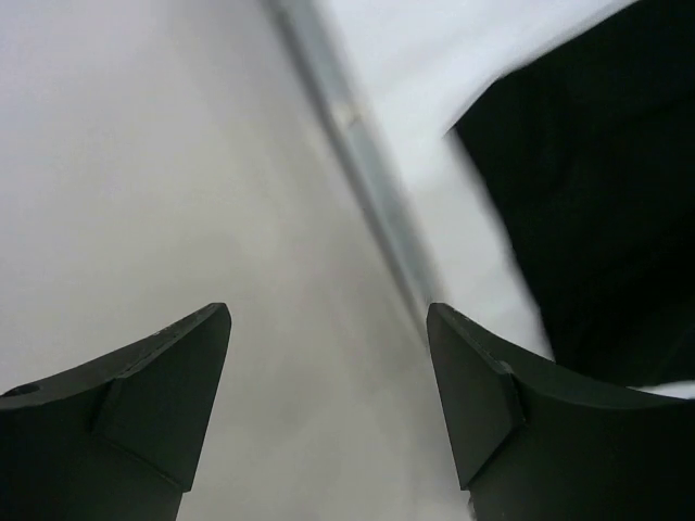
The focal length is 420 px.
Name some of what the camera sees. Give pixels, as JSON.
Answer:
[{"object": "grey metal rail", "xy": [358, 163]}]

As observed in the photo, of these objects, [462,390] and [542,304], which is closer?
[462,390]

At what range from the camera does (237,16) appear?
292 mm

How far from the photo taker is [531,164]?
0.812 ft

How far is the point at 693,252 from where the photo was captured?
22.9 cm

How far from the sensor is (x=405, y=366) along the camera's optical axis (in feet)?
1.177

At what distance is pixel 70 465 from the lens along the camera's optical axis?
0.064 meters

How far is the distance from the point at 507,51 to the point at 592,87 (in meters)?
0.049

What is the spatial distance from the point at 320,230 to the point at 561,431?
26.0 cm

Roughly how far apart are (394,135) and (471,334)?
0.674 ft

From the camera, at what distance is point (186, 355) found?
0.112 m

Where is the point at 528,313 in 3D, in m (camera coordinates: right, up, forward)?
(0.129, -0.032, 0.287)

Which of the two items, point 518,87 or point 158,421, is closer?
point 158,421

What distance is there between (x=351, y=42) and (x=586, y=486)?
28.0 cm

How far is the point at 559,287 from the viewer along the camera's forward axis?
0.270 m

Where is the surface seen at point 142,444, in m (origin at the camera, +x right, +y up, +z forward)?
(-0.041, -0.037, 0.087)

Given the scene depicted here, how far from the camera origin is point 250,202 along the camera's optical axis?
270 millimetres

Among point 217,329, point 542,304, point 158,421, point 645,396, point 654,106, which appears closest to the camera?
point 645,396
